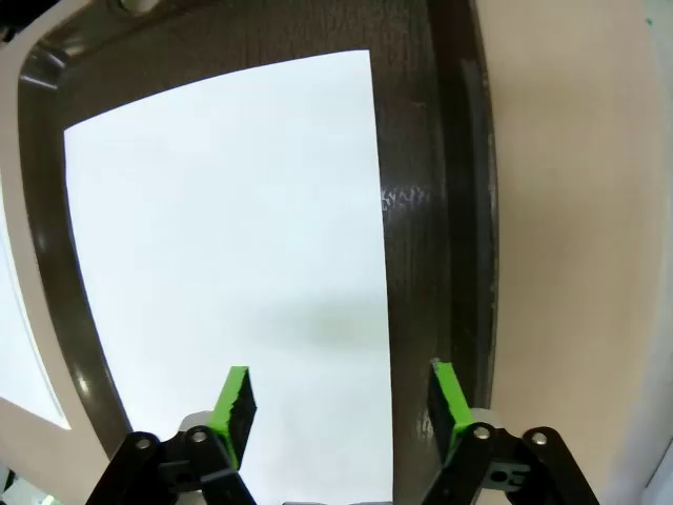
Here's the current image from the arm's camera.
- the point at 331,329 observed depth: 189 mm.
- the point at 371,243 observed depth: 173 mm.
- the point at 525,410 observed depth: 187 mm.
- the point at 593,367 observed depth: 172 mm.
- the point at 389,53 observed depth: 147 mm.
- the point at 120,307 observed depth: 220 mm.
